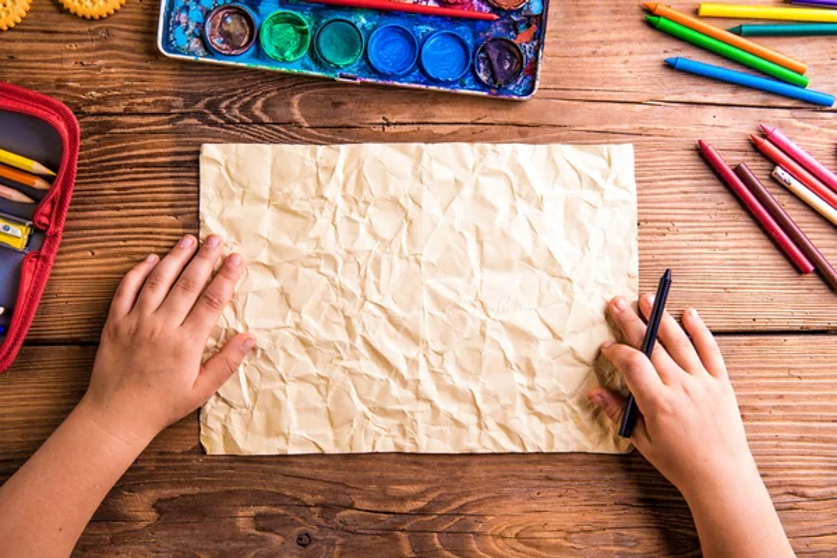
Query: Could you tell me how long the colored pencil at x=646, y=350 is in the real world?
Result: 11.4 centimeters
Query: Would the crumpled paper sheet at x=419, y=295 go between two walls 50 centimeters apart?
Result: yes
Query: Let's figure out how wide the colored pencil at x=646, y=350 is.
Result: 0.9 centimeters
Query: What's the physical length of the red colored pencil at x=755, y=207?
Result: 11.8 centimeters
